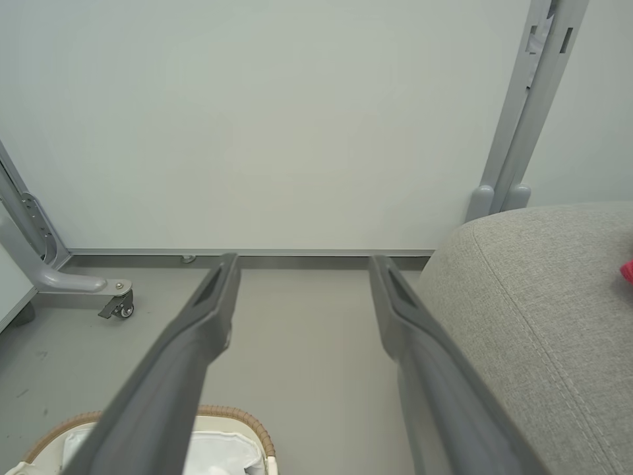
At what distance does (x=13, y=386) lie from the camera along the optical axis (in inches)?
21.63

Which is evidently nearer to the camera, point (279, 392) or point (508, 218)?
point (508, 218)

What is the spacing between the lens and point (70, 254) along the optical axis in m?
0.764

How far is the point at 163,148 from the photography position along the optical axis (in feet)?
1.964

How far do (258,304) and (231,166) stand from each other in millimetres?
304

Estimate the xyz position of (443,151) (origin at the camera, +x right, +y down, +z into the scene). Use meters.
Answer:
(0.230, -0.156, 0.604)

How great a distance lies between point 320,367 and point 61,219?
66.9 centimetres

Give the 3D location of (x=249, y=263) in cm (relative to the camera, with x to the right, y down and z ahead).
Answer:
(-17.3, 6.8, 82.7)

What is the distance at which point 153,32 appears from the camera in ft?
1.582

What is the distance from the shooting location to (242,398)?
54.4 centimetres

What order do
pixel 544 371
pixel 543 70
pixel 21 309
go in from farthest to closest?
pixel 21 309, pixel 543 70, pixel 544 371

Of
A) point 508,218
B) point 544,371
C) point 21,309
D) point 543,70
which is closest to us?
point 544,371

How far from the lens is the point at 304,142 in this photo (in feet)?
1.947

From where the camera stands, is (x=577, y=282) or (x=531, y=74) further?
(x=531, y=74)

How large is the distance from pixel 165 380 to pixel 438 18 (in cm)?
58.5

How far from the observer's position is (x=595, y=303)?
0.850 feet

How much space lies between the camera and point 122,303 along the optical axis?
2.146 ft

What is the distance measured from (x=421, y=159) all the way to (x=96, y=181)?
2.154 feet

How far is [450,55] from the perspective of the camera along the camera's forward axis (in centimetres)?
51.2

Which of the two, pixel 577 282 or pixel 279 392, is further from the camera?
pixel 279 392

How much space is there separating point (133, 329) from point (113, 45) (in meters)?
0.540

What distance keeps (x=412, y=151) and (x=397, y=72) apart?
14.1 cm

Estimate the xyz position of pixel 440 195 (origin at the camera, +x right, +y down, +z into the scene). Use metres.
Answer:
(0.245, -0.083, 0.658)
